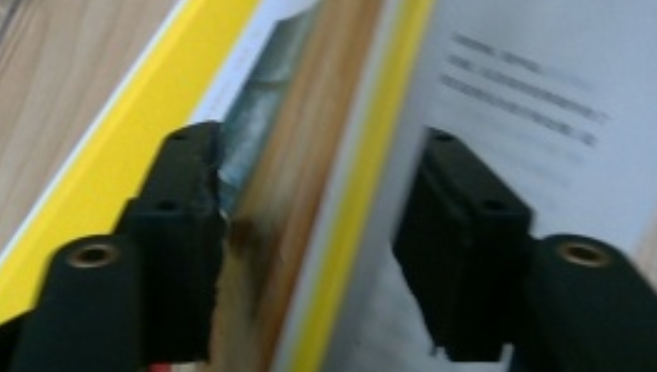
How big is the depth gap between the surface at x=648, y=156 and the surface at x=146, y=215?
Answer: ~73 millimetres
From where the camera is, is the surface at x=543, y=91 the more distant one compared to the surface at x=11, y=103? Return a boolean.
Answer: false
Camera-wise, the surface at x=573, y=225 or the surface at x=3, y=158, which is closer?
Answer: the surface at x=573, y=225
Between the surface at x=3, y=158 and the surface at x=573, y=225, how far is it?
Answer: ~189 millimetres
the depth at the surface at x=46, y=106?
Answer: ~194 millimetres
